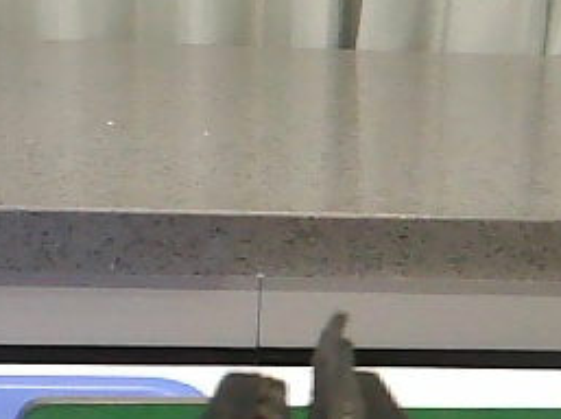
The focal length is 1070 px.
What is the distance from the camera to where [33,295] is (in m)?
0.63

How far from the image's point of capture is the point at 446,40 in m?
1.17

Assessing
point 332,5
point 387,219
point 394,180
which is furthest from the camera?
point 332,5

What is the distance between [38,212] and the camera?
0.61 meters

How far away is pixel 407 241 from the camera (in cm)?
61.6

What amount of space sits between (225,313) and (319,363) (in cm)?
51.4

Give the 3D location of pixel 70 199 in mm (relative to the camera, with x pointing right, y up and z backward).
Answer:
(-122, 6, -625)

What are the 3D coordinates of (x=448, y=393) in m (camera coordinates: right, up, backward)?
(0.094, -0.103, -0.600)

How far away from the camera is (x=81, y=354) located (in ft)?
2.12

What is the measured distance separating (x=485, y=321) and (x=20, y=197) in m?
0.28

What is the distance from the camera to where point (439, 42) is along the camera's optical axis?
1.18 m

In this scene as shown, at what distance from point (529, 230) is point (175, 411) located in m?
0.26

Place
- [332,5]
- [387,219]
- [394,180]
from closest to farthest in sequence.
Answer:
[387,219] → [394,180] → [332,5]

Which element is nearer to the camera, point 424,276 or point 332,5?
point 424,276

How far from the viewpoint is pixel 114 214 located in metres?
0.61

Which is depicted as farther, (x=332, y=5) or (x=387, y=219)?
(x=332, y=5)

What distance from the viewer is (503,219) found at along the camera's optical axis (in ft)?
2.00

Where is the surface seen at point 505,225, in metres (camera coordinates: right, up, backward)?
(0.129, -0.009, -0.611)

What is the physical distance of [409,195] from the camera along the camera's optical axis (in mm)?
652

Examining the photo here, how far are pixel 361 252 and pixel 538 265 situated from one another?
0.10 metres

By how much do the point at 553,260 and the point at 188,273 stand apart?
0.695ft

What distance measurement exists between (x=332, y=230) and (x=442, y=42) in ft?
2.01
